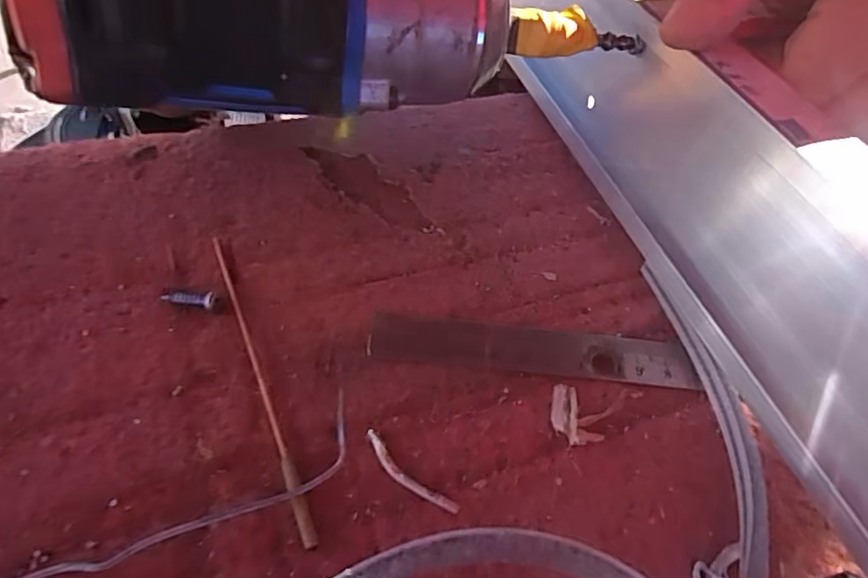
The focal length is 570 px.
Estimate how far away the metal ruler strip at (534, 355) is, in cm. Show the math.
Opposite edges: (368, 336), (695, 370)
True size ≈ 11.1 cm
Size in the image = √((695 - 368)² + (370 - 336)²) = 329 px
Distance = focal length × true size / size in the image = 570 × 11.1 / 329 = 19.2 cm
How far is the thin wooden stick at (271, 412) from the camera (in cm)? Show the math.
Opposite edges: (218, 238), (312, 549)
True size ≈ 9.8 cm
Size in the image = √((312 - 218)² + (549 - 238)²) = 325 px
Distance = focal length × true size / size in the image = 570 × 9.8 / 325 = 17.2 cm
